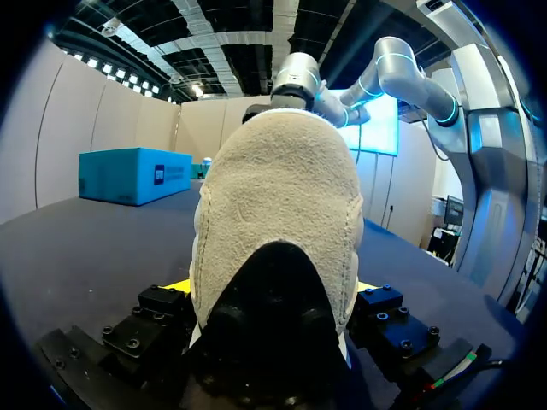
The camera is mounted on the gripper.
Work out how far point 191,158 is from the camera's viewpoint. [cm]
66.5 cm.

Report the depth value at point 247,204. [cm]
7.1 cm.

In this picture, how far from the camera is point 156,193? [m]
0.434 m.

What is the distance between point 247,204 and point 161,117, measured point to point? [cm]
296.7 cm.

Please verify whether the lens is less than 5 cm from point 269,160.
No.

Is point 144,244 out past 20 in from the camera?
No.

